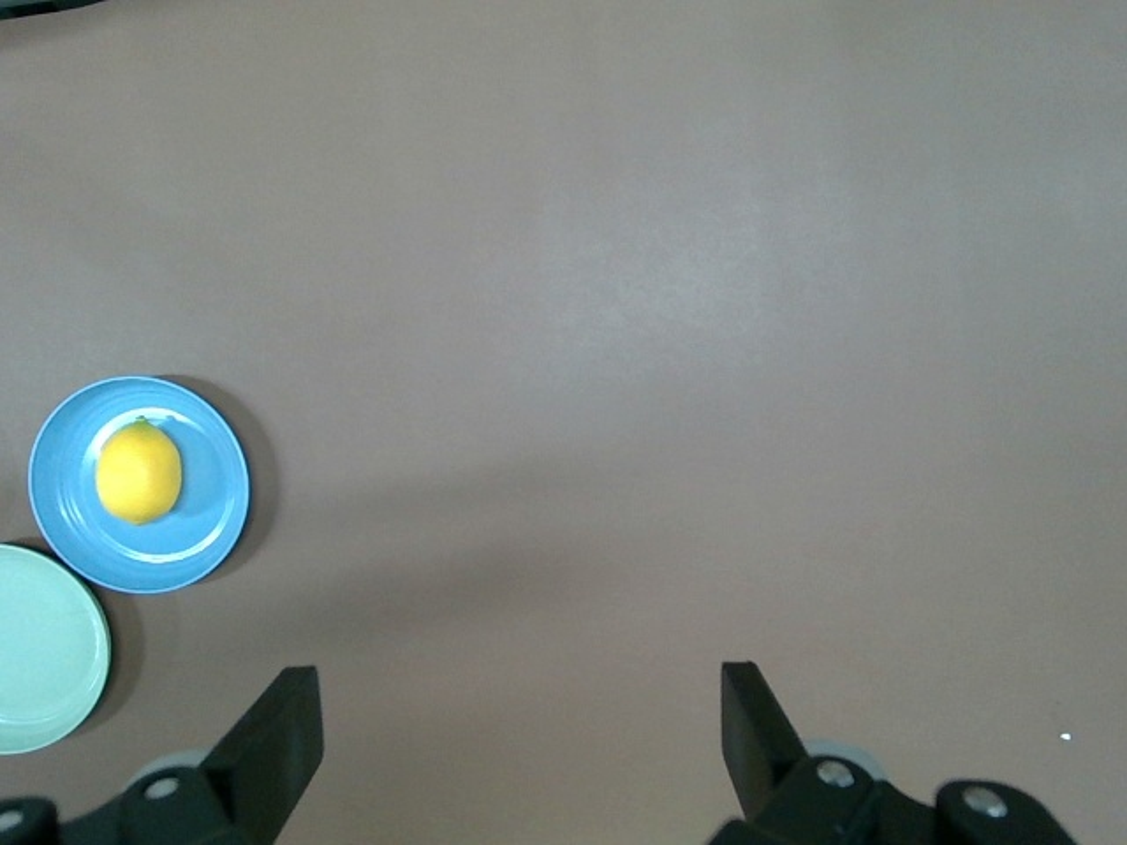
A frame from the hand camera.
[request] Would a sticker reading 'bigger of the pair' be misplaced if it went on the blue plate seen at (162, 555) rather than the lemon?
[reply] no
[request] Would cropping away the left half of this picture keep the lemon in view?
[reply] no
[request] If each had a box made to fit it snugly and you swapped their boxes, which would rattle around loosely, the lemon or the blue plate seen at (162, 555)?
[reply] the lemon
